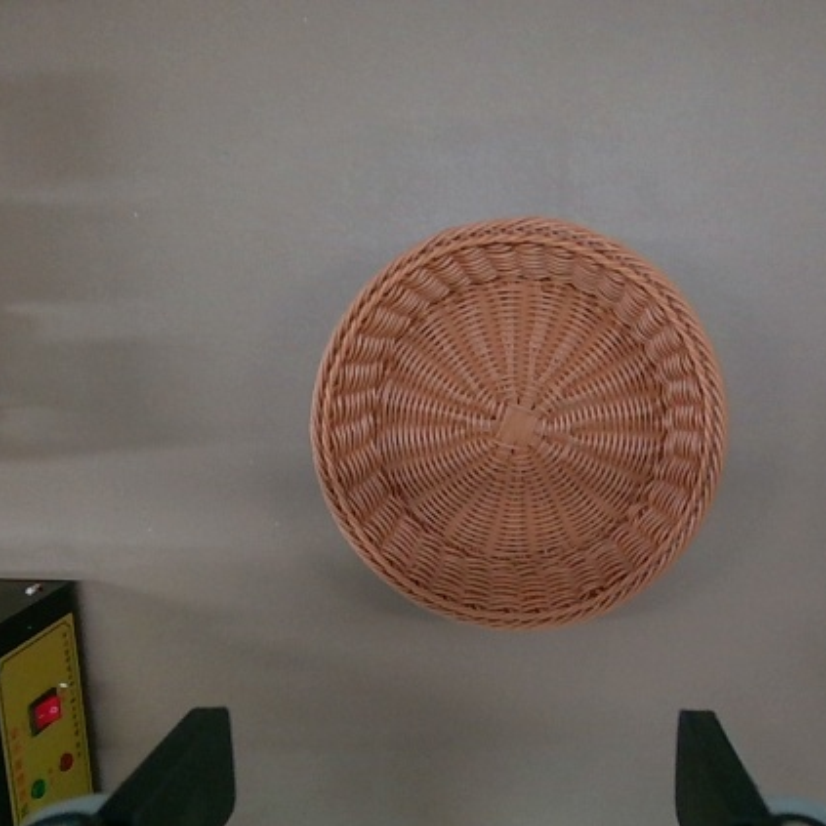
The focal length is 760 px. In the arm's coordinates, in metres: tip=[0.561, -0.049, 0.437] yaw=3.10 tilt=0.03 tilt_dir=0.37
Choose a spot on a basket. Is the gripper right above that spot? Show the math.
Basket: pixel (518, 422)
Where the gripper would land: (512, 448)
Error right in the picture ≈ 0.005 m
Error up in the picture ≈ 0.020 m
Picture right, in the arm's axes = (cos(yaw), sin(yaw)) = (cos(3.10), sin(3.10)) = (-0.999, 0.042)
Picture up, in the arm's axes = (-sin(yaw), cos(yaw)) = (-0.042, -0.999)
Move = error right × picture right + error up × picture up = 0.005 × (-0.999, 0.042) + 0.020 × (-0.042, -0.999) = (-0.006, -0.020) m
Target = tip + move = (0.561, -0.049) + (-0.006, -0.020) = (0.555, -0.069) m
Distance to move = √((-0.006)² + (-0.020)²) = 0.021 m
Lined up (within 0.02 m)? 0.021 ≥ 0.02, so no
